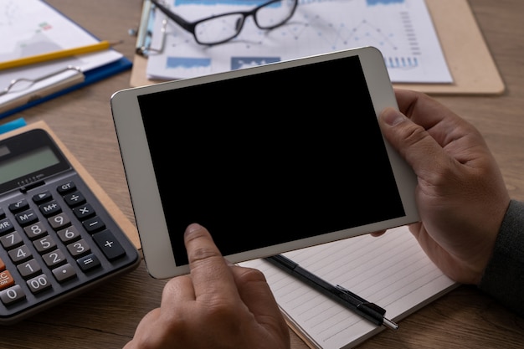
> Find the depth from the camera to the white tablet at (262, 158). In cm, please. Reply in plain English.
The picture puts the white tablet at (262, 158) at a depth of 63.2 centimeters.
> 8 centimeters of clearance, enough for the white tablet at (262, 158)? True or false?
false
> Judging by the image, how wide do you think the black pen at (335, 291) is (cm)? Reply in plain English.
The span of the black pen at (335, 291) from edge to edge is 1.1 centimeters.
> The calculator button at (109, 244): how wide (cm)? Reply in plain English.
Side to side, the width of the calculator button at (109, 244) is about 1.3 centimeters.
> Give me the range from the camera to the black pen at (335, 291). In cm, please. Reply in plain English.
Along the camera's viewing axis, the black pen at (335, 291) is 64.9 centimeters out.
